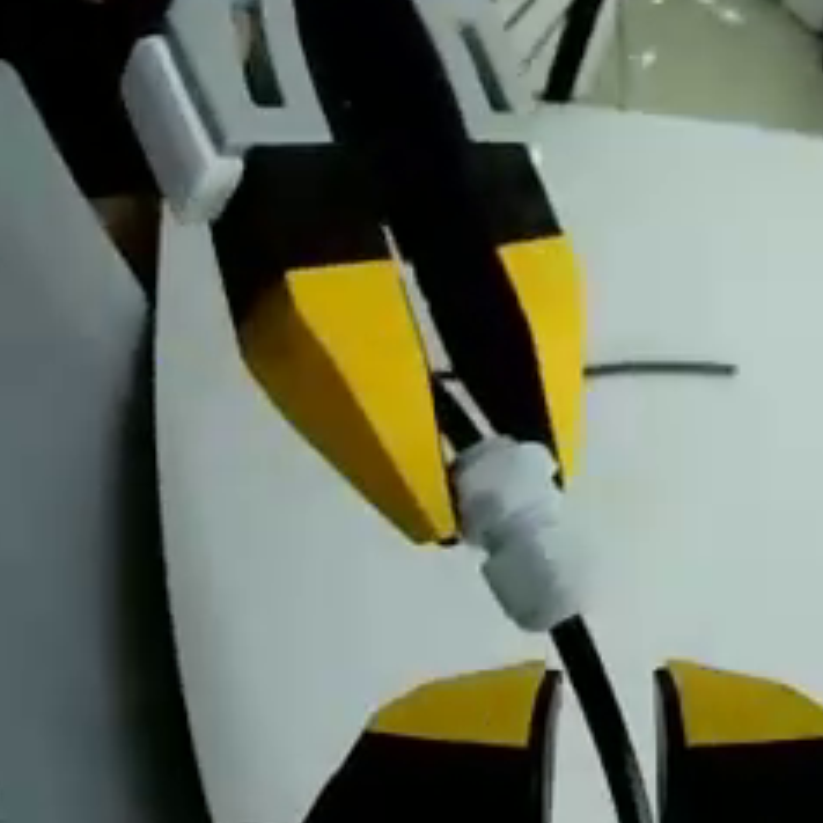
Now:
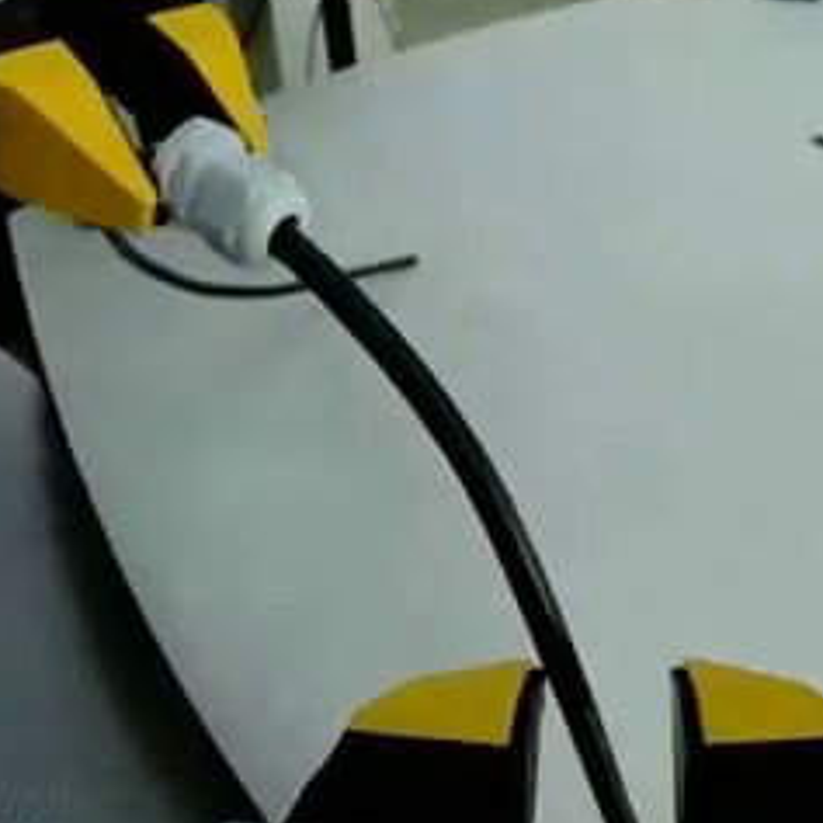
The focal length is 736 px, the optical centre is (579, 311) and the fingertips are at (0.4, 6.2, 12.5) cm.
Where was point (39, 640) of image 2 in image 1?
[63, 603]
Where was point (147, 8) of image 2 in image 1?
[500, 230]
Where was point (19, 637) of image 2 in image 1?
[45, 596]
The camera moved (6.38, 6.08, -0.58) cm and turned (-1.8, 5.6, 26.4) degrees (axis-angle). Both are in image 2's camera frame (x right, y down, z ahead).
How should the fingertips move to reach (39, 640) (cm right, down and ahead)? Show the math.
Same point in image 1: (63, 603)
Lens distortion: too large to triangulate
Depth ≈ 21.5 cm
Right of the camera ≈ -21.7 cm
Down from the camera ≈ 13.3 cm
Offset = (right, down, depth) - fingertips = (-21.7, 13.3, 21.5) - (0.4, 6.2, 12.5) = (-22.1, 7.1, 9.0) cm
Would the fingertips close on that exact spot? no
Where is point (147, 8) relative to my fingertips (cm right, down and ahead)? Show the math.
Same point in image 1: (500, 230)
Lens distortion: too large to triangulate
Depth ≈ 13.7 cm
Right of the camera ≈ -9.9 cm
Down from the camera ≈ -7.0 cm
Offset = (right, down, depth) - fingertips = (-9.9, -7.0, 13.7) - (0.4, 6.2, 12.5) = (-10.3, -13.2, 1.2) cm
Would the fingertips close on that exact spot? no
